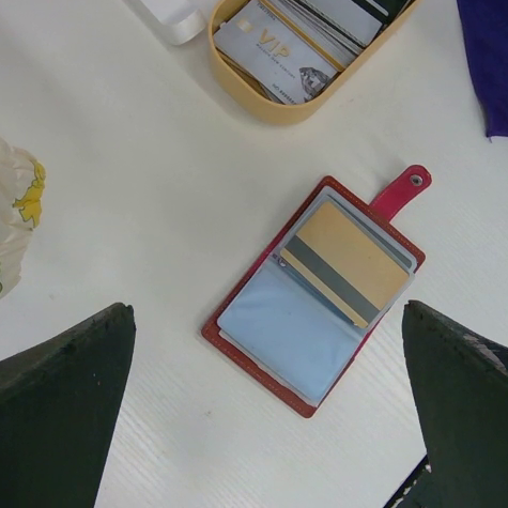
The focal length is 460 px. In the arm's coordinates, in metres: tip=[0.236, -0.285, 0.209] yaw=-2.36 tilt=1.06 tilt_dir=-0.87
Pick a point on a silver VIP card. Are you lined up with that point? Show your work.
Silver VIP card: at (260, 43)
Spot straight below the gripper: (235, 322)
Offset right in the image: about 0.017 m
Offset up in the image: about 0.207 m
Image right, in the arm's axes = (cos(yaw), sin(yaw)) = (cos(-2.36), sin(-2.36)) = (-0.710, -0.704)
Image up, in the arm's axes = (-sin(yaw), cos(yaw)) = (0.704, -0.710)
Move = offset right * image right + offset up * image up = 0.017 * (-0.710, -0.704) + 0.207 * (0.704, -0.710) = (0.134, -0.159) m
Goal = tip + move = (0.236, -0.285) + (0.134, -0.159) = (0.370, -0.444) m
Distance to move = sqrt(0.134^2 + (-0.159)^2) = 0.208 m
Lined up (within 0.02 m)? 0.208 >= 0.02, so no
